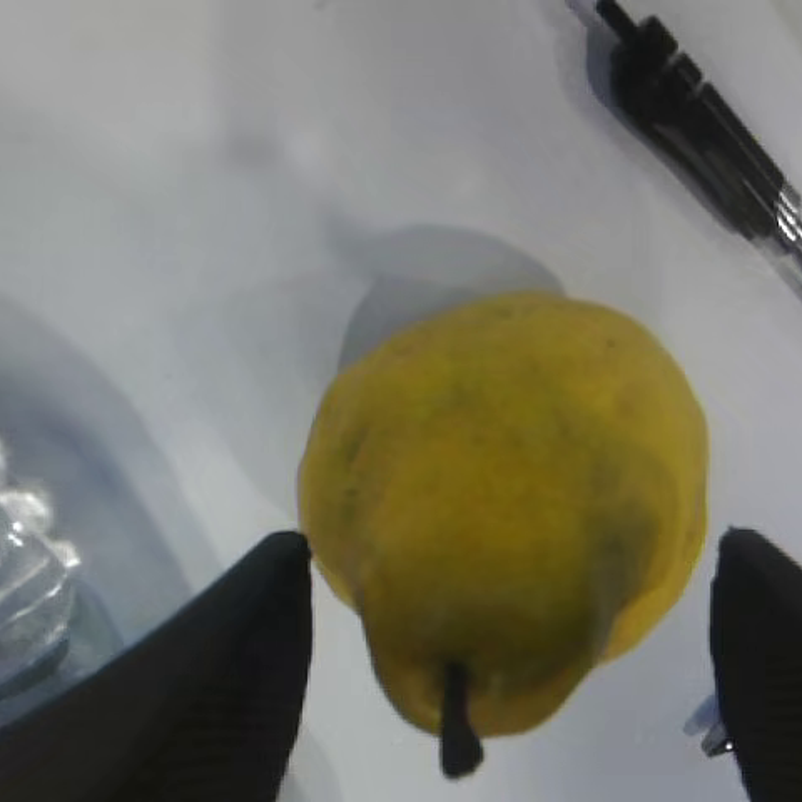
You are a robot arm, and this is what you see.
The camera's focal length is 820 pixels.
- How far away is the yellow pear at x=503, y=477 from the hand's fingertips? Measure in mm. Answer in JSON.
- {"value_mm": 21}
